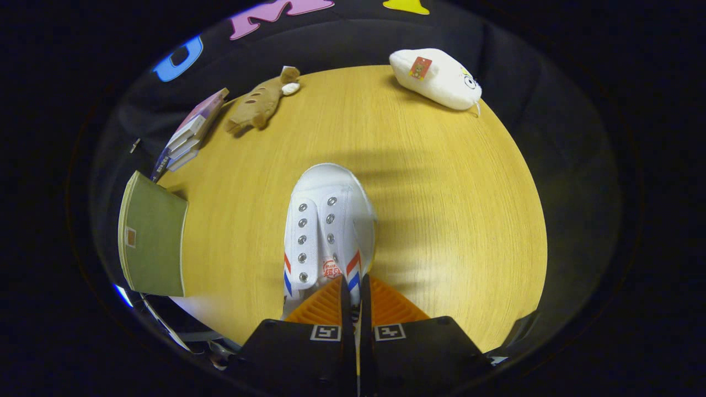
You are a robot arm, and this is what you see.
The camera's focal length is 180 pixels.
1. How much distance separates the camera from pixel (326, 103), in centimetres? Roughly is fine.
I'd say 32 centimetres.
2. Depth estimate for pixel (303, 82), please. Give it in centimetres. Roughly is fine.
Estimated at 39 centimetres.
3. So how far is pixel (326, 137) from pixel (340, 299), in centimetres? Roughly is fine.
The distance is about 27 centimetres.
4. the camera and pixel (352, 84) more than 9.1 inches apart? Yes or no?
yes
